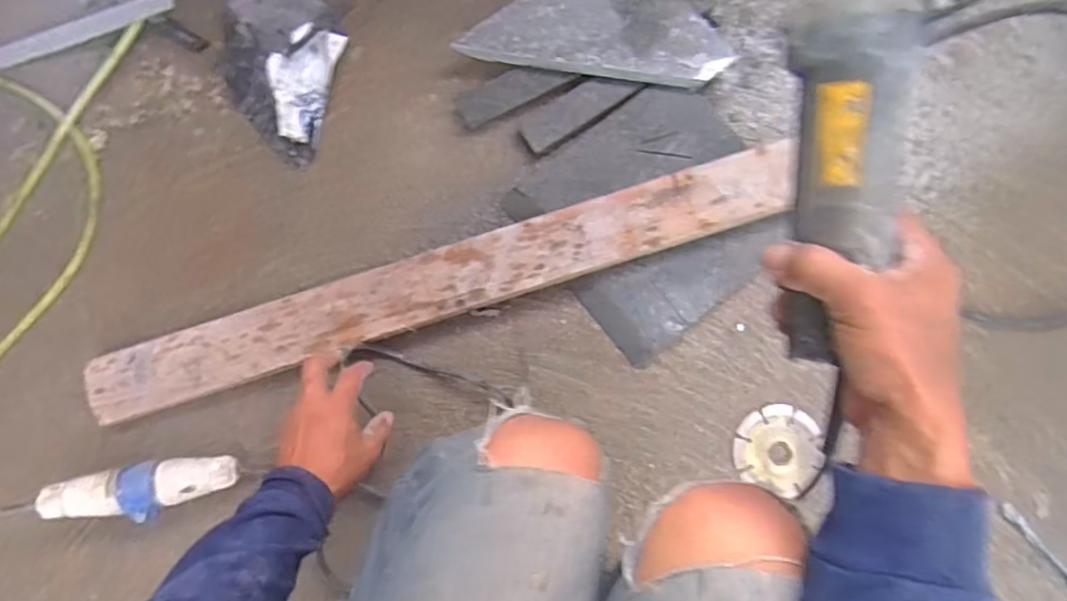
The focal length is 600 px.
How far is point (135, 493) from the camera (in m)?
0.63
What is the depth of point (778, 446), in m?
0.67
